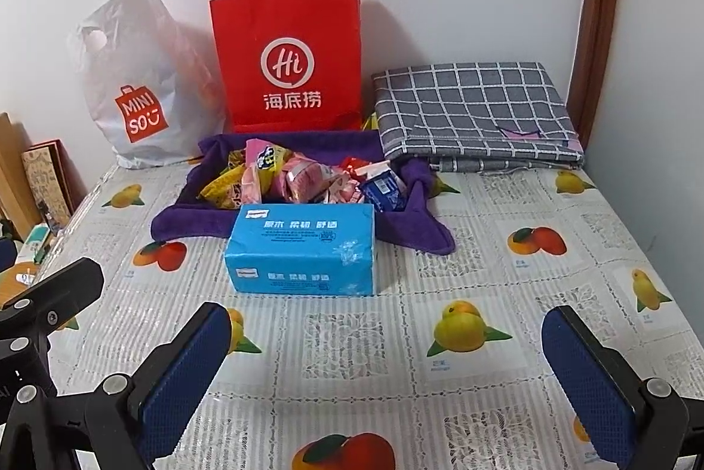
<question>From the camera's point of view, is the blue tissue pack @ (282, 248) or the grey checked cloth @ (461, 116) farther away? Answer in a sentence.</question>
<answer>Of the pair the grey checked cloth @ (461, 116) and the blue tissue pack @ (282, 248), the one farther out is the grey checked cloth.</answer>
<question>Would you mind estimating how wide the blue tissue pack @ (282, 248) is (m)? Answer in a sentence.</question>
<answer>A grasp on the blue tissue pack @ (282, 248) requires a jaw opening of about 0.097 m.</answer>
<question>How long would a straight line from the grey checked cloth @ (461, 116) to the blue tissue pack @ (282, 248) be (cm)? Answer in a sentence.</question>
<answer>The distance of the grey checked cloth @ (461, 116) from the blue tissue pack @ (282, 248) is about 38.2 cm.</answer>
